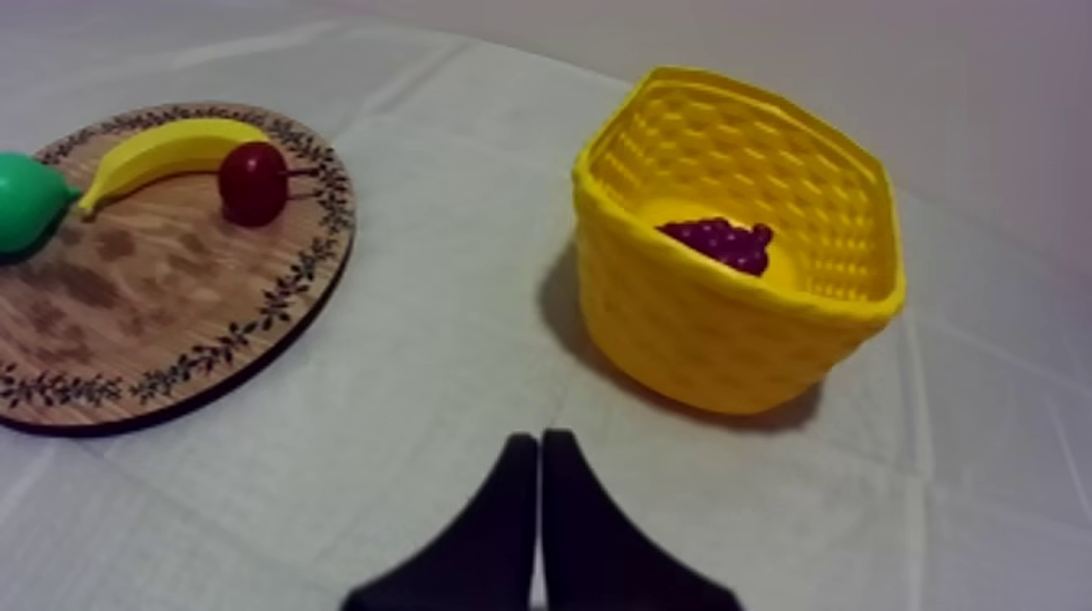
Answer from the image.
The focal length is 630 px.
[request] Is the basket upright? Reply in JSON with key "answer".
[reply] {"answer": "yes"}
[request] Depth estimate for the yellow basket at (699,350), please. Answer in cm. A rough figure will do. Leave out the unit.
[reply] 30
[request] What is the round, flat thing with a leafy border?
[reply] It is a wooden board or plate.
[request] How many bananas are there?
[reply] Just one
